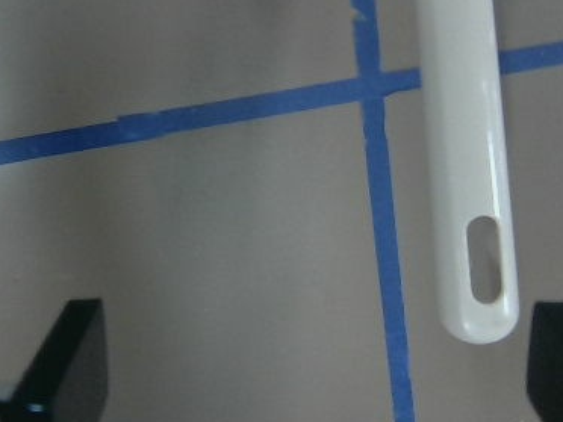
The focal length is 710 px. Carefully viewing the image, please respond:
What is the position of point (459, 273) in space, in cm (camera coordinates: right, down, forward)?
(5.5, 1.9, 22.4)

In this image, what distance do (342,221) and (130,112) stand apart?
0.099 m

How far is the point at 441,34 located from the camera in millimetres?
209

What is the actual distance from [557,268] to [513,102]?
0.084 m

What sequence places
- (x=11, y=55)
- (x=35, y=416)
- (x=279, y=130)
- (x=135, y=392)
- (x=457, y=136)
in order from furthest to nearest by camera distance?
(x=135, y=392)
(x=279, y=130)
(x=11, y=55)
(x=457, y=136)
(x=35, y=416)

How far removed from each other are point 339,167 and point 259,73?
5.2 cm

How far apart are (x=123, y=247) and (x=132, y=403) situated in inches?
3.07

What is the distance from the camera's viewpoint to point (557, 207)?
0.312 metres

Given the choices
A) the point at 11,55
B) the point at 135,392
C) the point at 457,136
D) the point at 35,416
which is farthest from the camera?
the point at 135,392

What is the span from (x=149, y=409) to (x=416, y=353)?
125 mm

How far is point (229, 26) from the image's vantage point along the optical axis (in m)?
0.264

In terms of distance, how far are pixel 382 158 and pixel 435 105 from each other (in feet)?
0.262

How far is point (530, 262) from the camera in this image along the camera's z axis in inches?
12.65

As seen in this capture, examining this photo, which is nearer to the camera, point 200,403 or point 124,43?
point 124,43

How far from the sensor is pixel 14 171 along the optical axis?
277mm

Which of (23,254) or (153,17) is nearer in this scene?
(153,17)

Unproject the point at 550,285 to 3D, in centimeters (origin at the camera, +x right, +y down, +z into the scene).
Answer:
(12.2, 3.3, 32.8)

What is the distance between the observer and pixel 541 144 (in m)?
0.299

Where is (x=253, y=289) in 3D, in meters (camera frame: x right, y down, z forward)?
(-0.012, 0.034, 0.311)

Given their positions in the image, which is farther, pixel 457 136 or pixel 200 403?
pixel 200 403

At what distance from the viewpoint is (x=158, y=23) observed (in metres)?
0.261

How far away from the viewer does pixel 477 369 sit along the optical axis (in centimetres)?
34.2

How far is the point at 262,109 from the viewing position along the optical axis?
10.98 inches
